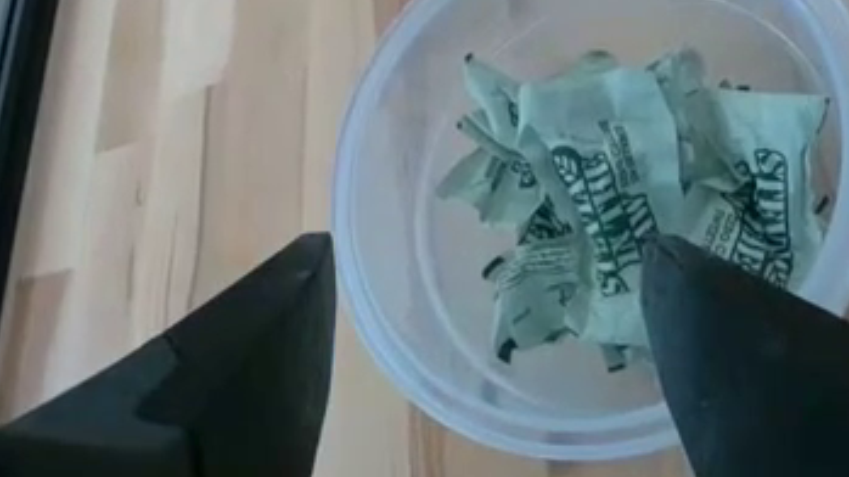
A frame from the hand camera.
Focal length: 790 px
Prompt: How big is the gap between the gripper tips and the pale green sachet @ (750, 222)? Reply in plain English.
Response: Measured from the fingertips, the pale green sachet @ (750, 222) is 6.7 cm away.

